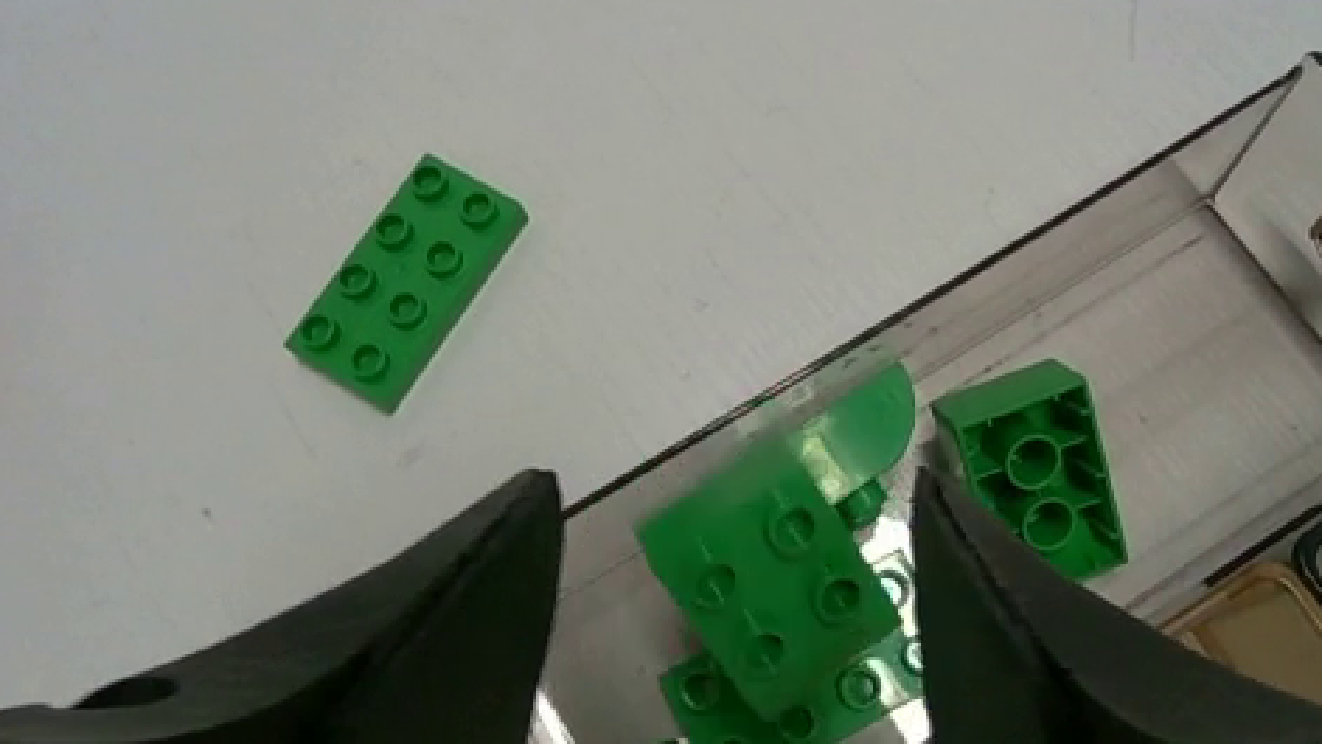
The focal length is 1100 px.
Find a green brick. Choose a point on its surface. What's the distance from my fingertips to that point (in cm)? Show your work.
Where the fingertips would meet: pixel (734, 501), depth: about 14.9 cm
Green brick: pixel (439, 237), depth: about 28.7 cm
Ahead = object depth - fingertip depth = 28.7 - 14.9 = 13.8 cm
Right of the fingertips: about -8.3 cm
Down from the fingertips: about -5.4 cm
Distance = sqrt(ahead^2 + right^2 + down^2) = sqrt(13.8^2 + (-8.3)^2 + (-5.4)^2) = 17.0 cm
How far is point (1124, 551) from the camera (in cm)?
25.4
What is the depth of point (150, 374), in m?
0.287
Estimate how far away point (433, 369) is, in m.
0.285
